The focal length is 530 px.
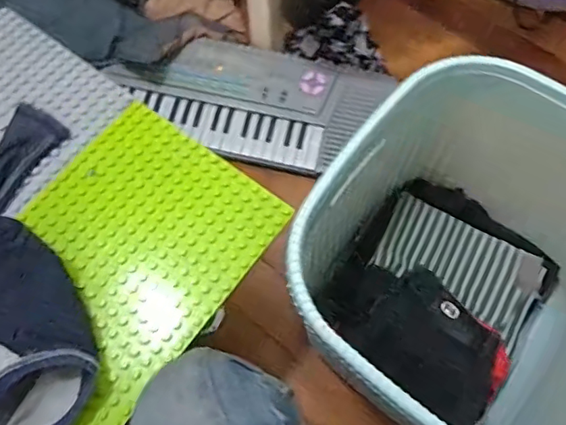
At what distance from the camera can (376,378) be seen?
49.5 centimetres

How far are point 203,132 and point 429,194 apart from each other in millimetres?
409

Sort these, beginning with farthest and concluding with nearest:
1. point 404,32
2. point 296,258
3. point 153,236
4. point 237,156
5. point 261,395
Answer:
point 404,32 → point 237,156 → point 153,236 → point 296,258 → point 261,395

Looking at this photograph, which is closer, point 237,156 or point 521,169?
point 521,169

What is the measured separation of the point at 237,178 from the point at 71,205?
0.194 m

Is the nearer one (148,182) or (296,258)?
(296,258)

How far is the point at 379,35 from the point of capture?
3.396ft

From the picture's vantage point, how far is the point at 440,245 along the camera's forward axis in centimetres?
84.2

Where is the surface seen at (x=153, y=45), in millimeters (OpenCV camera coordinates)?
(-240, -310, 968)

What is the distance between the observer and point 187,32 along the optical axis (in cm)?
97.0

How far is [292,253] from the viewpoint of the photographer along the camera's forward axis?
0.544m

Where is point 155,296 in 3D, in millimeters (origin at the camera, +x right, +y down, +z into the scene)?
(-139, 91, 577)

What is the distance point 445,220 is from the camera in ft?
2.817

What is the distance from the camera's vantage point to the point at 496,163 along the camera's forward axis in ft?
2.738

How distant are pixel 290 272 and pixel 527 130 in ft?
1.593

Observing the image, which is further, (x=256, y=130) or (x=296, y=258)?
(x=256, y=130)

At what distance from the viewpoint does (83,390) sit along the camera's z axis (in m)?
0.526

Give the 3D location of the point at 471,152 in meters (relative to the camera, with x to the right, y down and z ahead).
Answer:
(0.293, -0.095, 0.834)

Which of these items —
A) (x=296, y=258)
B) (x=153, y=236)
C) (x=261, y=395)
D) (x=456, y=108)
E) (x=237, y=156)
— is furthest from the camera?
(x=237, y=156)

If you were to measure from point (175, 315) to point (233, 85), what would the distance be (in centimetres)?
52.8

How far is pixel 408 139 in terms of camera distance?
0.819 meters

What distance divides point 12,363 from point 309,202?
326mm

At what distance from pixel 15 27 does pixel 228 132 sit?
0.384 metres
